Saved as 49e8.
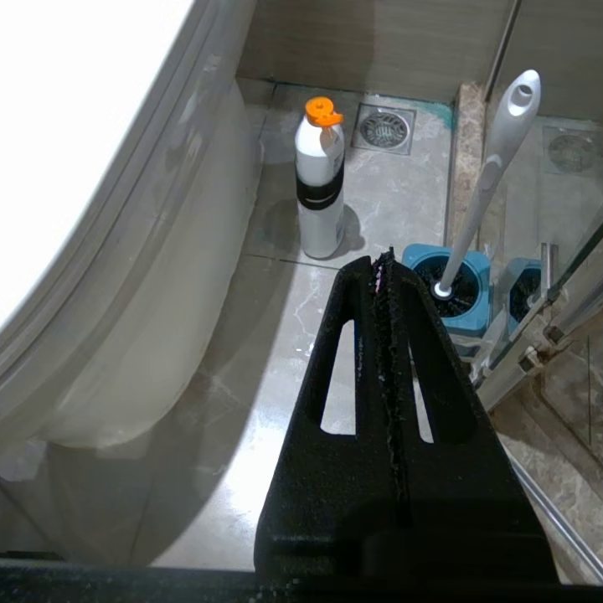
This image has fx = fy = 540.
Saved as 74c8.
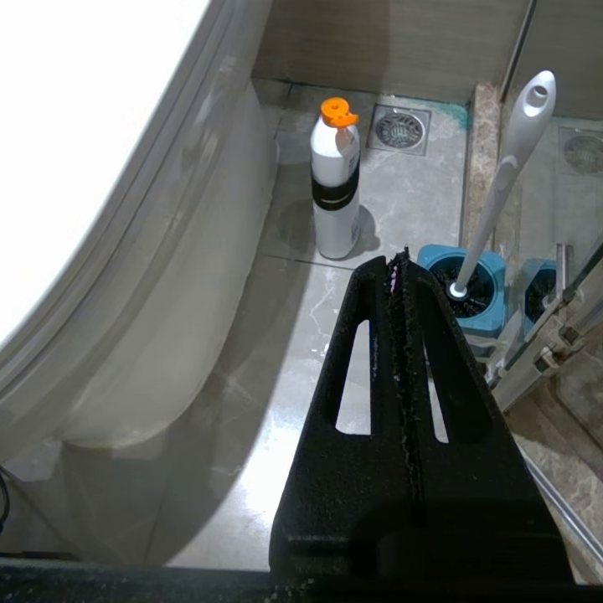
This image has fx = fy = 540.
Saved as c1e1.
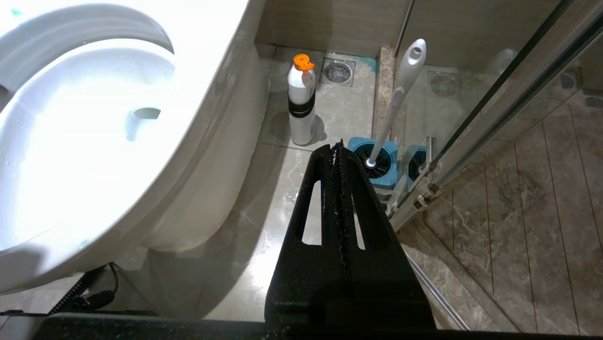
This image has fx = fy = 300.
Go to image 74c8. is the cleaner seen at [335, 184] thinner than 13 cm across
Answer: yes
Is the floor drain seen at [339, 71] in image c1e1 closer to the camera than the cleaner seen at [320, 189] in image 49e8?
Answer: no
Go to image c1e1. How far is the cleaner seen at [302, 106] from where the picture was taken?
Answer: 65.0 cm
